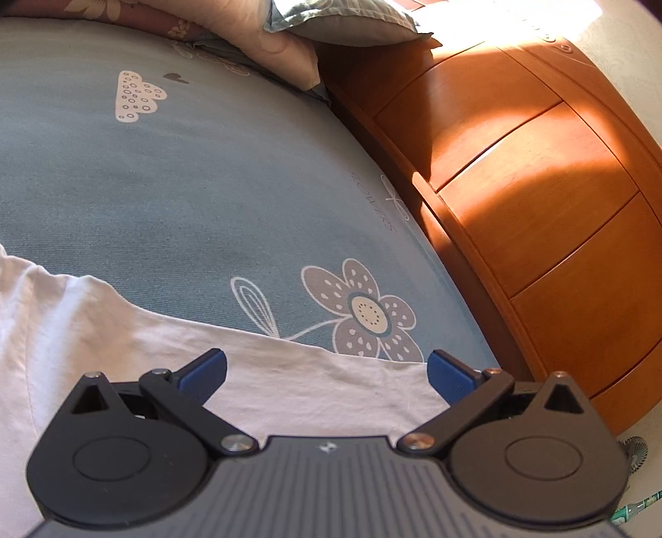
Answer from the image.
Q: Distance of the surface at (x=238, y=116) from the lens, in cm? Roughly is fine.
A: 38
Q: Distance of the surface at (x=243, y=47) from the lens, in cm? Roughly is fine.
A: 48
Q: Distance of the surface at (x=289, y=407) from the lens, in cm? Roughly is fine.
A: 19
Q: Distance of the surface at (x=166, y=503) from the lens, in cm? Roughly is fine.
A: 4
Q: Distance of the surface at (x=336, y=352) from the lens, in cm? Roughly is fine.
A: 25
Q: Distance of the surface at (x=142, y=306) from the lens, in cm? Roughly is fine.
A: 16
